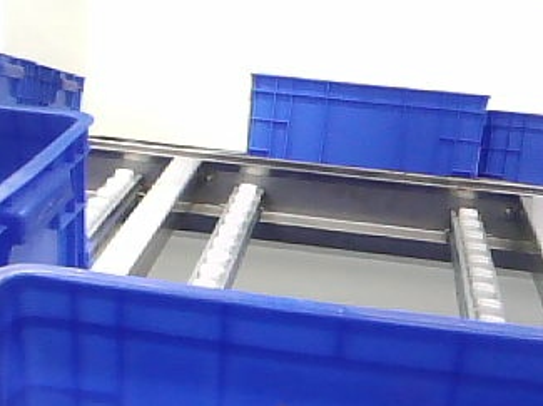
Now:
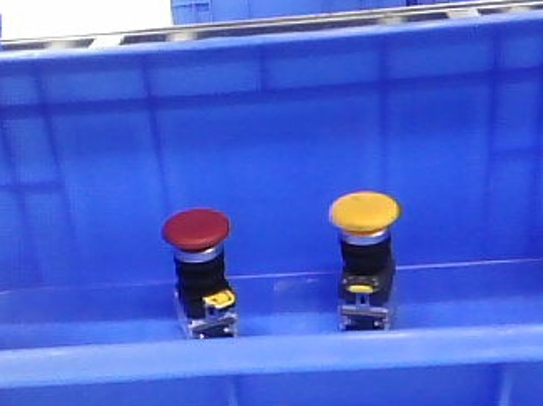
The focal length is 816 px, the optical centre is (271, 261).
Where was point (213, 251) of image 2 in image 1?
out of view
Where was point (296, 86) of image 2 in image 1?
[369, 360]
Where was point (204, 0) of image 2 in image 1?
[283, 119]
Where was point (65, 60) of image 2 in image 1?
[151, 294]
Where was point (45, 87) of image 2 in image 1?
[126, 313]
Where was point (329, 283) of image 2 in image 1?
out of view
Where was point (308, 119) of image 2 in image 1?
[374, 391]
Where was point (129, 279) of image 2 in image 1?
out of view
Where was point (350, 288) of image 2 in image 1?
out of view
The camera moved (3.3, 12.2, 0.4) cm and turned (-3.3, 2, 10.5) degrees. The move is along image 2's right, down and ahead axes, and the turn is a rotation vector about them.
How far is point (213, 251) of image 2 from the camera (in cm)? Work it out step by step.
Match in image 1: out of view, so can't triangulate
Depth ≈ 44.8 cm
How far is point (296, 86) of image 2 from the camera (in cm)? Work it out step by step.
Match in image 1: (369, 360)
Lens distortion: small
Corrected for the turn = (369, 360) rotated by (3.3, -2, -10.5) degrees = (352, 296)
Disparity in y = 296 − 86 = 210 px
Pixels from centre = 296 − 261 = 35 px
Depth = (focal length × move down − pixels from centre × move ahead) ÷ disparity = (816 × 12.2 − 35 × 0.4) ÷ 210 = (9955.2 − 14) ÷ 210 = 9941.2 ÷ 210 = 47.3 cm
